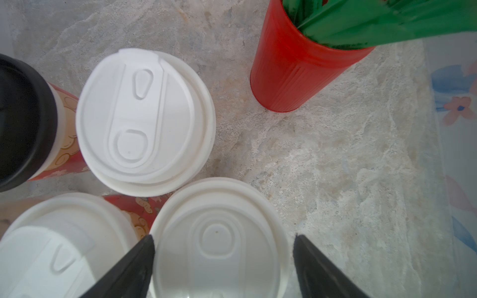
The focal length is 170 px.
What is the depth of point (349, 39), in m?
0.104
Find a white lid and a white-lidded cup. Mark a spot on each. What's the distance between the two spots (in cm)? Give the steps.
White lid: at (222, 250), depth: about 8.7 cm
White-lidded cup: at (146, 112), depth: about 10.0 cm
Gap in the image plane: about 8.3 cm
Depth gap = 10.0 - 8.7 = 1.3 cm
Distance = sqrt(gap in the image plane^2 + depth gap^2) = sqrt(8.3^2 + 1.3^2) = 8.4 cm
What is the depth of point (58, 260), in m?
0.093
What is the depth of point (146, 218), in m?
0.140
